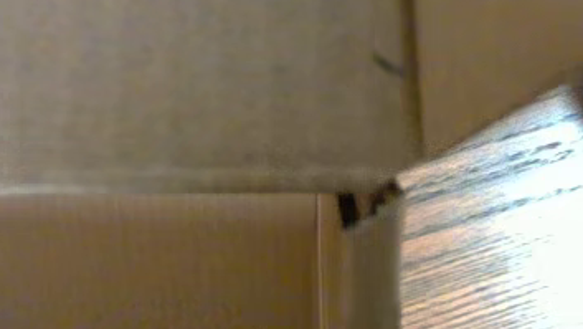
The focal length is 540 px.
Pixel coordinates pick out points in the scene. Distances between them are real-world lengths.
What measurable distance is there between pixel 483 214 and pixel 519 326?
0.131 feet

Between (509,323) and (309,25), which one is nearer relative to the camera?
(309,25)

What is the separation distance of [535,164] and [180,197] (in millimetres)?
96

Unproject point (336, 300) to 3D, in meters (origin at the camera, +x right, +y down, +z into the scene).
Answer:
(0.013, 0.039, 0.151)

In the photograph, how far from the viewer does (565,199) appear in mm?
142

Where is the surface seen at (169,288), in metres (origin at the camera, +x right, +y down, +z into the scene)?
(-0.034, 0.035, 0.155)

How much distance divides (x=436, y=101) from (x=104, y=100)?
3.30 inches

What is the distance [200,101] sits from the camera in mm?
139

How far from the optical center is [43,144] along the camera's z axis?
14.4cm

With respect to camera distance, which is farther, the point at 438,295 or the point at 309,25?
the point at 438,295

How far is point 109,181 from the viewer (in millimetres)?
145

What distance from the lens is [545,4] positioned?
12.7 cm

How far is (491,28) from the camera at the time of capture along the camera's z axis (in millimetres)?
130

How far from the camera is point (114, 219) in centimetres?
15.0

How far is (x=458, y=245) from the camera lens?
0.148 m

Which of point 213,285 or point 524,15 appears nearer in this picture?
point 524,15

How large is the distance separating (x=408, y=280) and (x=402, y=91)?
2.14 inches

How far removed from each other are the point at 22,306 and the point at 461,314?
0.127 metres

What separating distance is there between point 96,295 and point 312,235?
2.52 inches

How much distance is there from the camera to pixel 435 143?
13.9cm

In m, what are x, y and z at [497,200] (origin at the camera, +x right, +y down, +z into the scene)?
(0.057, 0.010, 0.143)
